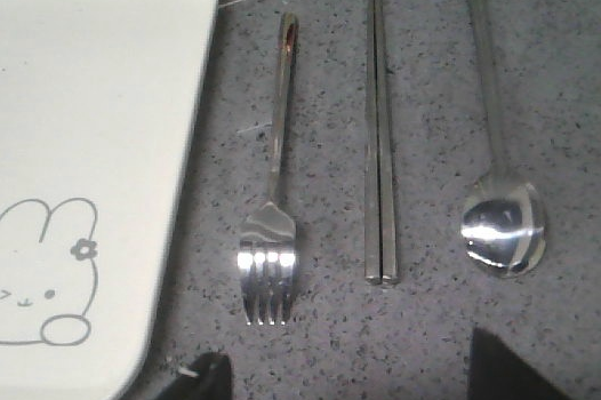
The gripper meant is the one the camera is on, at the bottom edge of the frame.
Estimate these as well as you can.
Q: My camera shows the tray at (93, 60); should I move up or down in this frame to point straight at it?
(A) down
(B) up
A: (B) up
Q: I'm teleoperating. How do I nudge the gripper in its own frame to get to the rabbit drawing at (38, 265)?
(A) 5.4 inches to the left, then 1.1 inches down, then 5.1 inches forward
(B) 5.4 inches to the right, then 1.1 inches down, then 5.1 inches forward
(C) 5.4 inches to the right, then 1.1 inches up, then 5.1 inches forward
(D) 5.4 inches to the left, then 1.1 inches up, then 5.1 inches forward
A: (A) 5.4 inches to the left, then 1.1 inches down, then 5.1 inches forward
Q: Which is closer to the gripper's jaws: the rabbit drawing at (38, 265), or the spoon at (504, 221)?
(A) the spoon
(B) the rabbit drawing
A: (A) the spoon
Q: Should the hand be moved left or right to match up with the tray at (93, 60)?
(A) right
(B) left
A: (B) left
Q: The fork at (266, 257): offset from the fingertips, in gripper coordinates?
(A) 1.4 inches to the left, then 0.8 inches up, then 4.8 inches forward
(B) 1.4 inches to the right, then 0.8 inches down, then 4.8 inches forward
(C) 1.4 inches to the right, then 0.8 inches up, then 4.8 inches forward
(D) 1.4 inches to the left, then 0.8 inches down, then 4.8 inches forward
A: (D) 1.4 inches to the left, then 0.8 inches down, then 4.8 inches forward
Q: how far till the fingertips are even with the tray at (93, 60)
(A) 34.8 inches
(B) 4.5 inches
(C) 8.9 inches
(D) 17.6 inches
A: (C) 8.9 inches
